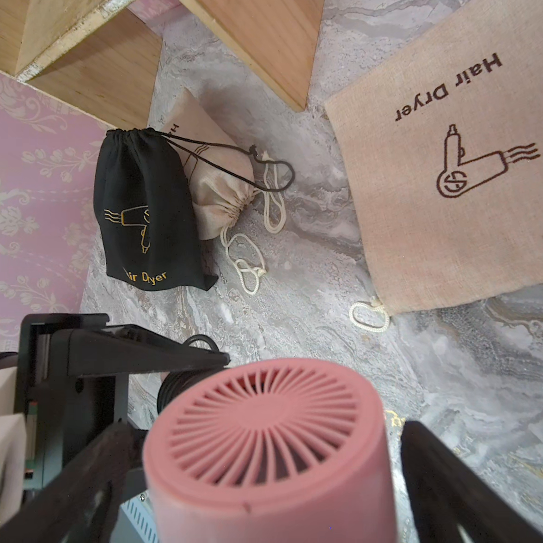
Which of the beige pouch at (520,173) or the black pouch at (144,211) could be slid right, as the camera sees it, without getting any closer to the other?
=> The beige pouch.
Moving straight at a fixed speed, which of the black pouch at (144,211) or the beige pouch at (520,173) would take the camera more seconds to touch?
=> The black pouch.
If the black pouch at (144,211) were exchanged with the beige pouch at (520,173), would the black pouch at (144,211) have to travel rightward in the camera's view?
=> Yes.
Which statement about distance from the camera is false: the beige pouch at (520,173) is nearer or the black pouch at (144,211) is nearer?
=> The black pouch is nearer.
